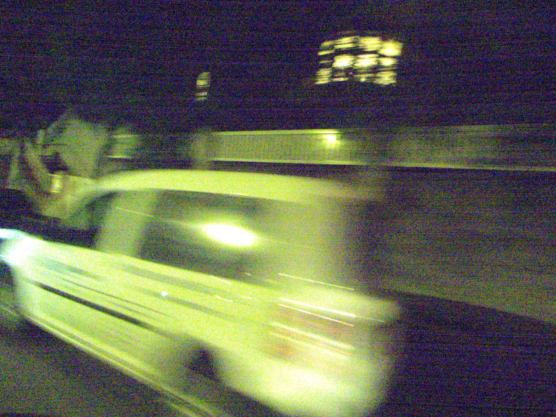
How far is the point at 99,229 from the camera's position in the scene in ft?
10.8

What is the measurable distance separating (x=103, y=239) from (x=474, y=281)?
475cm

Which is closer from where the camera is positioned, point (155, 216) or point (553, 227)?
point (155, 216)

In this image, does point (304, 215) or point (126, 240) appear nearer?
point (304, 215)

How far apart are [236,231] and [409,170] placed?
17.0ft

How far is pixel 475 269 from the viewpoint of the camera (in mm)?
4879

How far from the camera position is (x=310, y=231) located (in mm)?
1996

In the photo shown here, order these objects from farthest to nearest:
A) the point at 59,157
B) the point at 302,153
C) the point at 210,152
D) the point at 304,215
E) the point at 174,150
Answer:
the point at 59,157 → the point at 174,150 → the point at 210,152 → the point at 302,153 → the point at 304,215

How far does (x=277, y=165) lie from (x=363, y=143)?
2397mm

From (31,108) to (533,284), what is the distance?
19.8 metres

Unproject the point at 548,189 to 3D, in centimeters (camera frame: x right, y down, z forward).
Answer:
(357, -24, 455)

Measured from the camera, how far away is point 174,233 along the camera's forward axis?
2408mm

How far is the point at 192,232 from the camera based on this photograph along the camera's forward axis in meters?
2.31

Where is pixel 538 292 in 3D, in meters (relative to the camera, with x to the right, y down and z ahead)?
(3.41, 1.06, 4.49)

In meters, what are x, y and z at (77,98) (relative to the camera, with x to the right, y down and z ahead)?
(-5.36, -2.82, 9.20)

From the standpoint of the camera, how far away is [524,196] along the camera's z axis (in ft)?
15.3

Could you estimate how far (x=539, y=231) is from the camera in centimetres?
456

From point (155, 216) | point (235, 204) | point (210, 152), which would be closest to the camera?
point (235, 204)

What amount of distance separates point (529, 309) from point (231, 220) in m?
4.46

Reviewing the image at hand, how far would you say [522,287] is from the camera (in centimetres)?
457

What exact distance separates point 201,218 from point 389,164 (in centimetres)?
419

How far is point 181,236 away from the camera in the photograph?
237 cm

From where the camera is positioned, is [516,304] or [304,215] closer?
[304,215]
